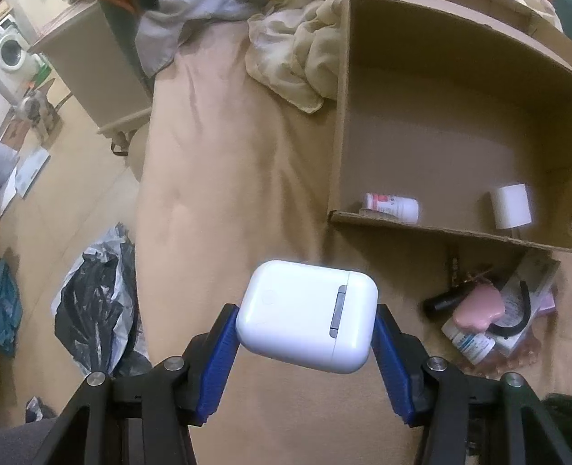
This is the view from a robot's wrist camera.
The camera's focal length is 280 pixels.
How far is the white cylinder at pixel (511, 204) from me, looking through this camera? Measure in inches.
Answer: 8.4 inches
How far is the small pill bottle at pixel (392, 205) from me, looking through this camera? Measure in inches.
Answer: 9.0 inches
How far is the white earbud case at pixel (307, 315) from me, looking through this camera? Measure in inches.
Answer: 4.0 inches
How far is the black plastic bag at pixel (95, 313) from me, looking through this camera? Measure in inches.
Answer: 21.4 inches
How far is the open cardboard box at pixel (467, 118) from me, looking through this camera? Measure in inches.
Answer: 9.7 inches
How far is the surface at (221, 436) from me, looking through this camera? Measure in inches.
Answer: 7.3 inches
